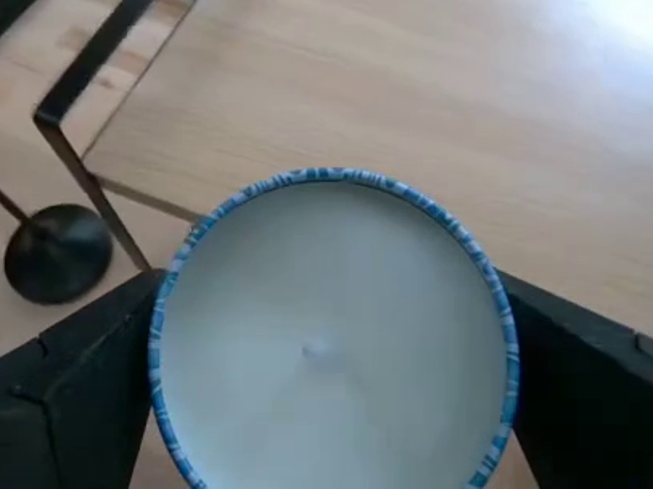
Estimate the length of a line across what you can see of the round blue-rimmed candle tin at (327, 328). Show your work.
Physical size ≈ 5.8 cm
Edges: (151, 328), (517, 328)
Apparent size = 517 - 151 = 366 px
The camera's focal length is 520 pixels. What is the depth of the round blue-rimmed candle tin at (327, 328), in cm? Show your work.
Distance from the camera = focal length * physical size / apparent size = 520 * 5.8 / 366 = 8.2 cm
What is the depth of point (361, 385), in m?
0.085
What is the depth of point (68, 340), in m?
0.072
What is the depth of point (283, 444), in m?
0.083
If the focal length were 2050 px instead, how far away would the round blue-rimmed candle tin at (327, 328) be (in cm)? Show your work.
Distance from the camera = focal length * physical size / apparent size = 2050 * 5.8 / 366 = 32.5 cm
